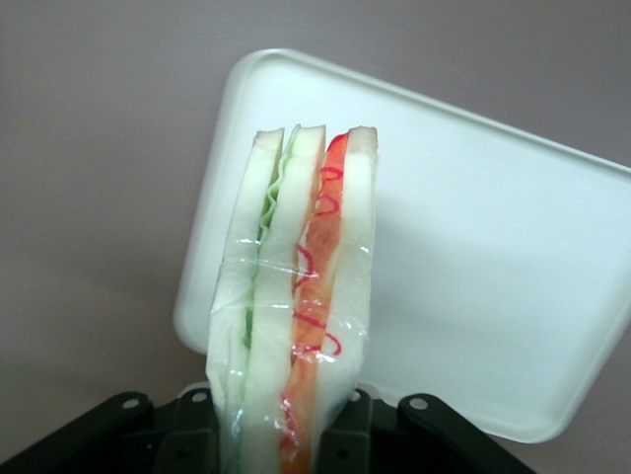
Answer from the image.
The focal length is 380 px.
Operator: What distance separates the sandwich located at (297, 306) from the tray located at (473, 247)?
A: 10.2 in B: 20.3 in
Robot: A
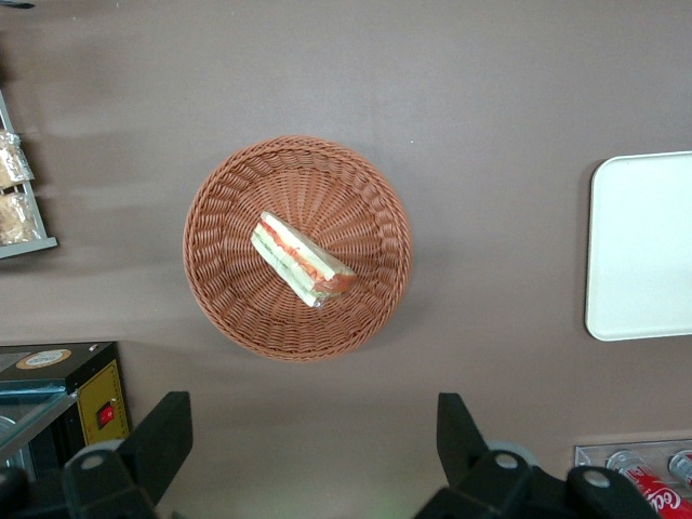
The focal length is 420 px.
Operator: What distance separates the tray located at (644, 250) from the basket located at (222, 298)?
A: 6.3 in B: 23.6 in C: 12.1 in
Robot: B
